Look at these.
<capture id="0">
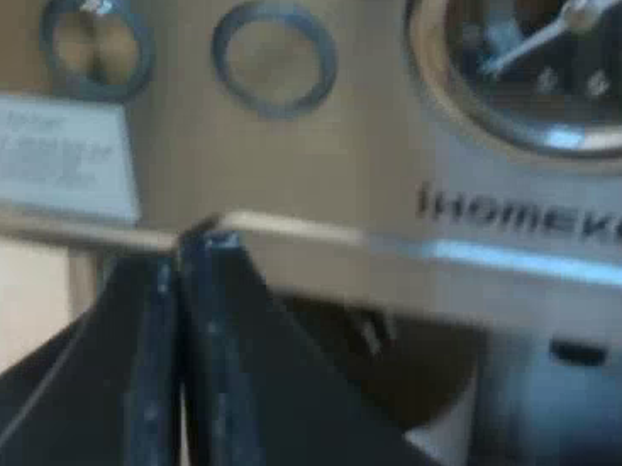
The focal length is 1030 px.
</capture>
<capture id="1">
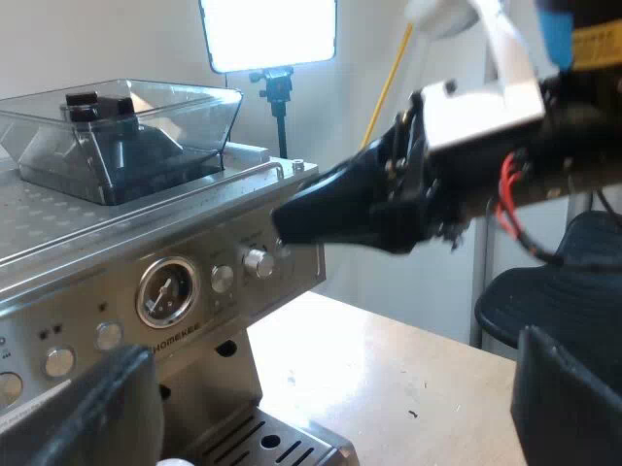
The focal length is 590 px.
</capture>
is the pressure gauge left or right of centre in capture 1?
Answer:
left
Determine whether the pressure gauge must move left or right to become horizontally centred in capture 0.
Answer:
left
